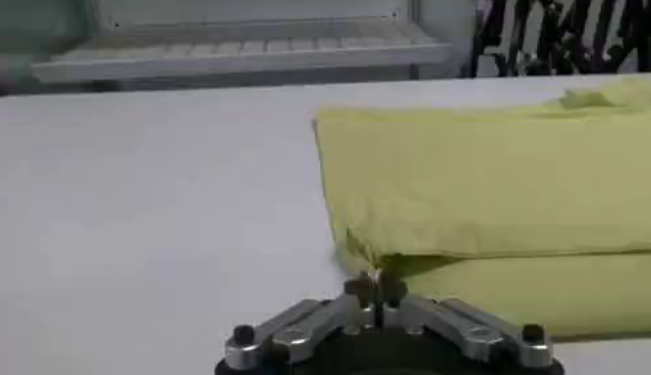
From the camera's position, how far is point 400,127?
0.406m

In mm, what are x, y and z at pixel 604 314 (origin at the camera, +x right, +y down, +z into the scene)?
(130, 59, 197)

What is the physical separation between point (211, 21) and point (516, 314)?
1.244 metres

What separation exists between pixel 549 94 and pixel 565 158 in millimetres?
169

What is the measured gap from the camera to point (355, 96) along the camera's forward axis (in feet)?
1.631

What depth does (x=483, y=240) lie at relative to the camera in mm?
254

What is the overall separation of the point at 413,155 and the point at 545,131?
13.6 centimetres

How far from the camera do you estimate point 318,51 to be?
0.956m

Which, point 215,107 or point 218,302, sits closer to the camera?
point 218,302

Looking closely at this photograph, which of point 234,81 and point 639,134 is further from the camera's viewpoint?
point 234,81

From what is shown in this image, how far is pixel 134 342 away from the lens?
0.205m

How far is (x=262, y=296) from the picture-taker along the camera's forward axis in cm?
22.8

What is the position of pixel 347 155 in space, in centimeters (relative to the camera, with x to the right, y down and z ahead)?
(1.8, -2.6, 36.1)

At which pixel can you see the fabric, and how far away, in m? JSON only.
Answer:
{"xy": [544, 182], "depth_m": 0.313}

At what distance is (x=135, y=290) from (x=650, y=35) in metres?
1.619

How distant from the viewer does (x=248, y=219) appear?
29.0 centimetres

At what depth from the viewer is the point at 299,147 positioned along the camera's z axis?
15.06 inches

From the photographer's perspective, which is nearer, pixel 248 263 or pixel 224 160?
pixel 248 263
